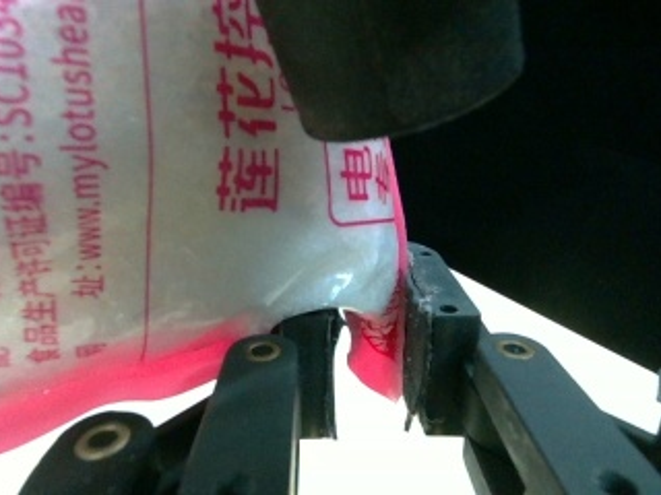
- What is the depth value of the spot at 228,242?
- about 7.3 centimetres
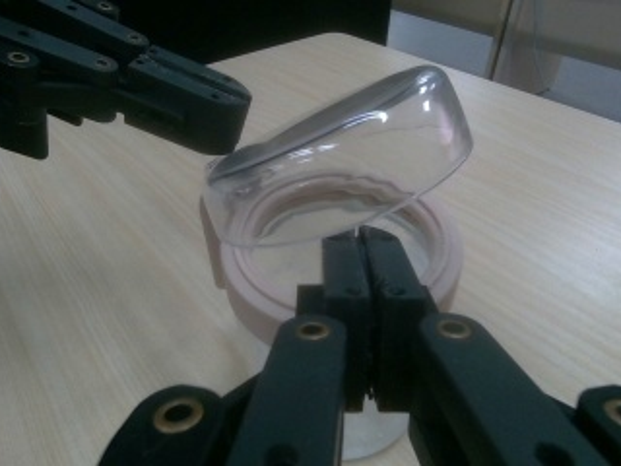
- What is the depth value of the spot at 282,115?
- about 40.6 centimetres
